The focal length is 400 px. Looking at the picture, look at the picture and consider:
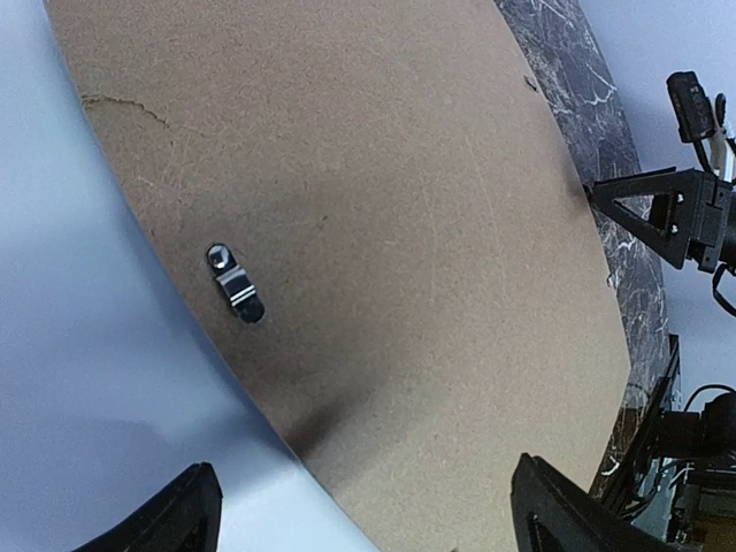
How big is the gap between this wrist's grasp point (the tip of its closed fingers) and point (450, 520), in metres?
0.102

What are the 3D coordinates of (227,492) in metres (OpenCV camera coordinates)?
(-0.043, 0.070, 0.111)

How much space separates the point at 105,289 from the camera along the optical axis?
10.0 centimetres

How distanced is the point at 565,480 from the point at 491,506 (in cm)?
13.4

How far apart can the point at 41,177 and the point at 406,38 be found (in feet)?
0.584

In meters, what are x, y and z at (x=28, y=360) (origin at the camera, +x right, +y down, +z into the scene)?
(-0.096, 0.024, 0.085)

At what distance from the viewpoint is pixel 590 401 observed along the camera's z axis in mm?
265

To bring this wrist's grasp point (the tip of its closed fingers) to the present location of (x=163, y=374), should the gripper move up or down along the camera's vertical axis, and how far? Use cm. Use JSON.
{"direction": "up", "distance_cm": 2.5}

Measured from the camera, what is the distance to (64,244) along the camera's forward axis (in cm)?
9.3

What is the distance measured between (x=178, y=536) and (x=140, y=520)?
0.011m

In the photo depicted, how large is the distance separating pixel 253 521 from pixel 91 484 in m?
0.056

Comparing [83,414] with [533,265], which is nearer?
[83,414]

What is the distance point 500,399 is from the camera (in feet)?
0.628

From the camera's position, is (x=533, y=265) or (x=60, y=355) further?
(x=533, y=265)

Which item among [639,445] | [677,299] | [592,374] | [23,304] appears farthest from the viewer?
[677,299]

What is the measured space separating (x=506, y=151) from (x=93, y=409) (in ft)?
0.785

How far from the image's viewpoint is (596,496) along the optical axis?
287 millimetres

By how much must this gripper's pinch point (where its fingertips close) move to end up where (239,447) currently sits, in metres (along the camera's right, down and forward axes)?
(-0.041, 0.001, 0.023)

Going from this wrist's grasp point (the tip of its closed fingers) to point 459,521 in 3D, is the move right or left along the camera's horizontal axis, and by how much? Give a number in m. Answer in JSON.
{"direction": "right", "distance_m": 0.048}

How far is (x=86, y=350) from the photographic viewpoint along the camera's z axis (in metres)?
0.095

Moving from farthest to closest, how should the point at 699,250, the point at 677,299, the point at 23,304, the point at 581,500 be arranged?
the point at 677,299 > the point at 699,250 > the point at 23,304 > the point at 581,500

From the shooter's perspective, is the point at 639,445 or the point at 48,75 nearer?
the point at 48,75

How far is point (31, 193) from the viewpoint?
0.289 ft

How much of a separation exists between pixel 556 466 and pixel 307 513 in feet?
0.631

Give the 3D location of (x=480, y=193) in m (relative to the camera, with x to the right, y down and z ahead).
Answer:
(0.064, -0.044, 0.197)

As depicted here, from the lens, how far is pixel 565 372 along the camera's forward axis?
0.238 metres

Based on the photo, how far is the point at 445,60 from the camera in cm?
19.6
